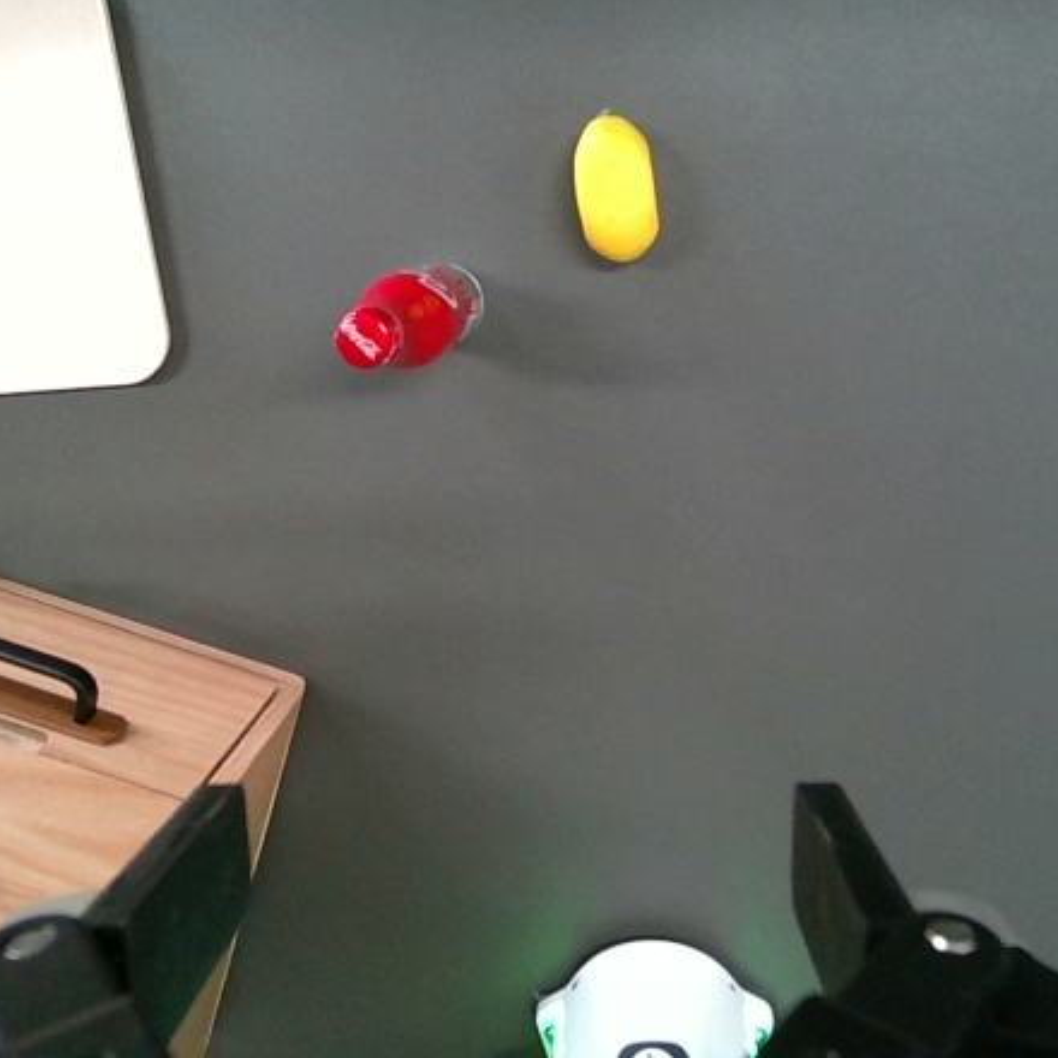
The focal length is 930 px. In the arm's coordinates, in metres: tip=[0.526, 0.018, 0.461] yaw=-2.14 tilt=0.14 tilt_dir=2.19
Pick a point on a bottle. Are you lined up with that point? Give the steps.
Bottle: at (409, 313)
Going straight down, the gripper lands at: (594, 377)
Offset right in the picture ≈ -0.089 m
Offset up in the picture ≈ 0.054 m
Picture right, in the arm's axes = (cos(yaw), sin(yaw)) = (cos(-2.14), sin(-2.14)) = (-0.539, -0.842)
Picture up, in the arm's axes = (-sin(yaw), cos(yaw)) = (0.842, -0.539)
Move = offset right × picture right + offset up × picture up = -0.089 × (-0.539, -0.842) + 0.054 × (0.842, -0.539) = (0.093, 0.046) m
Goal = tip + move = (0.526, 0.018) + (0.093, 0.046) = (0.619, 0.064) m
Distance to move = √(0.093² + 0.046²) = 0.104 m
Lined up (within 0.02 m)? 0.104 ≥ 0.02, so no
